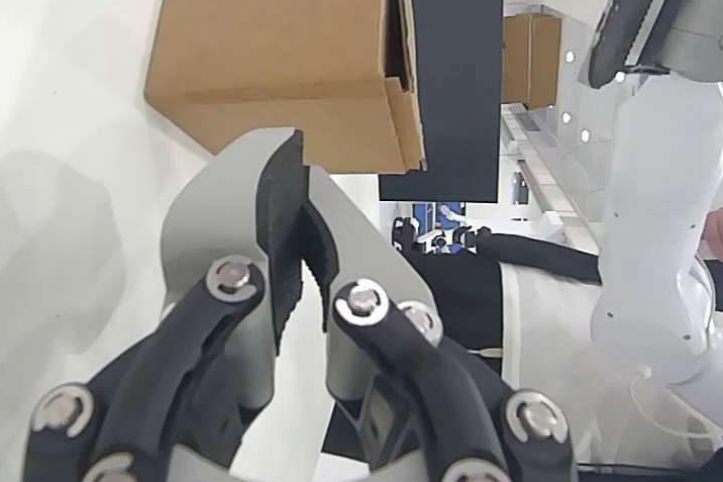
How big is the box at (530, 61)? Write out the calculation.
Real size ≈ 22.3 cm
Endpoints: (530, 108), (532, 13)
Size in the image = √((532 − 530)² + (108 − 13)²) = 95 px
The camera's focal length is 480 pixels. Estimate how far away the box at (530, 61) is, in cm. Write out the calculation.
Distance = focal length × real size / size in the image = 480 × 22.3 / 95 = 112.7 cm
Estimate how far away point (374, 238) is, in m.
0.104
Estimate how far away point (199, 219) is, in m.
0.088
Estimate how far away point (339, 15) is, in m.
0.147
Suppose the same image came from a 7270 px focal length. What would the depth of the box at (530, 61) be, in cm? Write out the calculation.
Distance = focal length × real size / size in the image = 7270 × 22.3 / 95 = 1706.5 cm
